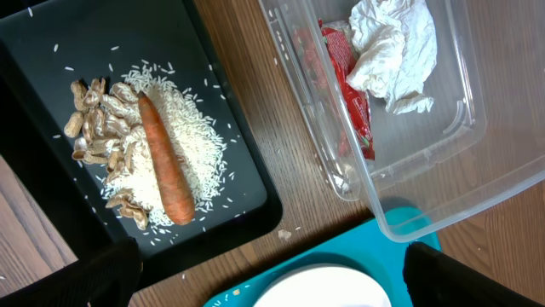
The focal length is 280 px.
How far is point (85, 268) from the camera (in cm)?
6.9
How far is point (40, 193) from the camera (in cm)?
22.9
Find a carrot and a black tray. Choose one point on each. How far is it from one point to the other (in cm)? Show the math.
Carrot: pixel (174, 191), depth ≈ 25.3 cm
Black tray: pixel (165, 37), depth ≈ 24.6 cm
Gap across the image ≈ 13.8 cm
Depth gap = 25.3 - 24.6 = 0.7 cm
Distance = √(gap across the image² + depth gap²) = √(13.8² + 0.7²) = 13.8 cm
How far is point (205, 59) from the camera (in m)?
0.255
